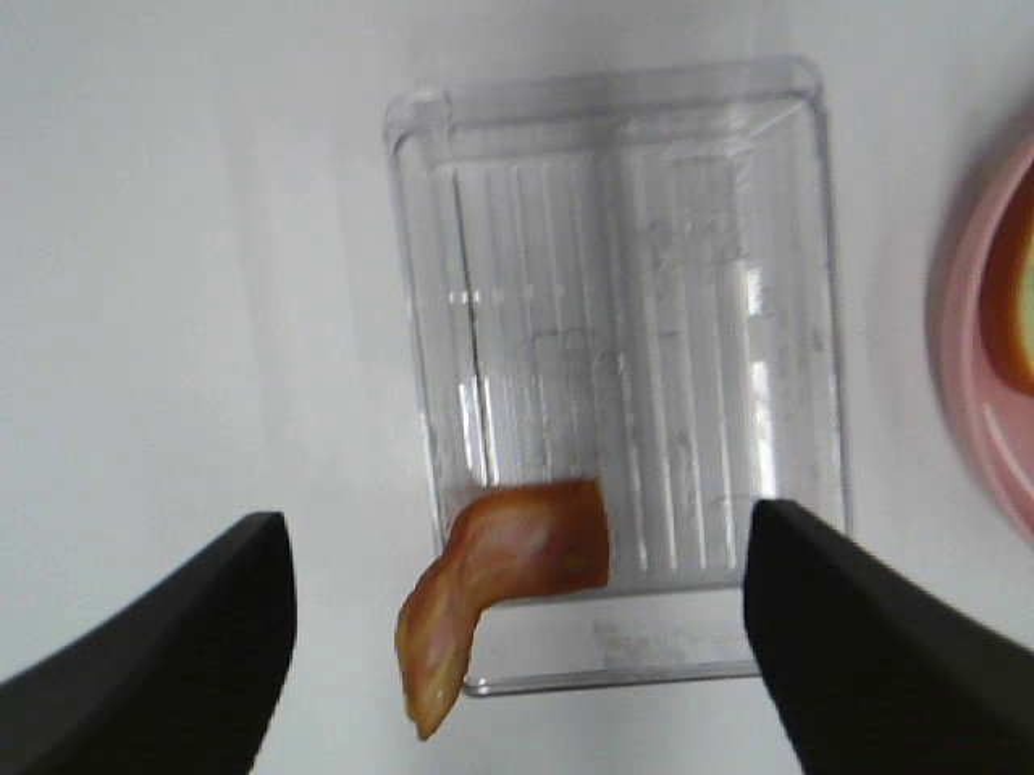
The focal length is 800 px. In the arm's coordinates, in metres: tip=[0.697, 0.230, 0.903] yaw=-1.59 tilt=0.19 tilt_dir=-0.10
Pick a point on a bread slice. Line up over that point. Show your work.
Bread slice: pixel (1007, 291)
Where the gripper would land: (498, 357)
Error right in the image ≈ 0.173 m
Error up in the image ≈ 0.029 m
Image right, in the arm's axes = (cos(yaw), sin(yaw)) = (cos(-1.59), sin(-1.59)) = (-0.019, -1.000)
Image up, in the arm's axes = (-sin(yaw), cos(yaw)) = (1.000, -0.019)
Move = error right * image right + error up * image up = 0.173 * (-0.019, -1.000) + 0.029 * (1.000, -0.019) = (0.026, -0.174) m
Target = tip + move = (0.697, 0.230) + (0.026, -0.174) = (0.723, 0.056) m
Length of the move = sqrt(0.026^2 + (-0.174)^2) = 0.176 m
Lined up to begin with (within 0.02 m)? 0.176 >= 0.02, so no
